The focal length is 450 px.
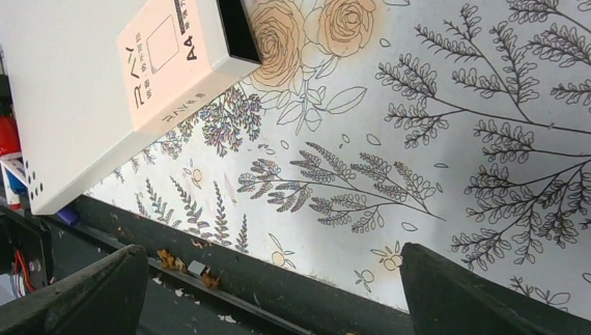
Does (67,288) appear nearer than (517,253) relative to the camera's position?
Yes

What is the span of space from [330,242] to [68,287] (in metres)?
0.123

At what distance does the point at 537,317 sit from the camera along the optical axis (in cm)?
8.4

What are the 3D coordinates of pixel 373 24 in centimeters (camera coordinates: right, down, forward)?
(2.9, -5.4, 17.6)

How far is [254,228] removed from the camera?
23.4 cm

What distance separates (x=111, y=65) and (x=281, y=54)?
5.05 inches

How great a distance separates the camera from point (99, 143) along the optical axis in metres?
0.294

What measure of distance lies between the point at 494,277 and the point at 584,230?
32 millimetres

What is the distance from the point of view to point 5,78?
0.420m

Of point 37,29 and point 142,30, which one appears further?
point 37,29

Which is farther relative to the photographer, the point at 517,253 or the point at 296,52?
the point at 296,52

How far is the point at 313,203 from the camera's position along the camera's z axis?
0.206 m

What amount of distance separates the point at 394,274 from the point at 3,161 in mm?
416

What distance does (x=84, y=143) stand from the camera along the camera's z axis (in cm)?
31.2

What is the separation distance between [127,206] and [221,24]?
0.174 m

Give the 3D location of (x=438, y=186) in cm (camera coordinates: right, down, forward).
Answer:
(5.2, 0.7, 16.6)

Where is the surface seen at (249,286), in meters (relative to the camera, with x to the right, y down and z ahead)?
(-0.028, 0.073, 0.268)

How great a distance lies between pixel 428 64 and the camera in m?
0.164

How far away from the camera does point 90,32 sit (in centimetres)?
29.4

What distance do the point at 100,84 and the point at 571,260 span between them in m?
0.272

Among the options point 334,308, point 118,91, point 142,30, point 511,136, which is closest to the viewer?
point 511,136

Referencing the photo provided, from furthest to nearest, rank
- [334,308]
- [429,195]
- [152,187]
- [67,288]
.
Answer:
1. [152,187]
2. [334,308]
3. [429,195]
4. [67,288]

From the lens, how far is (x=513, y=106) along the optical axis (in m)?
0.147
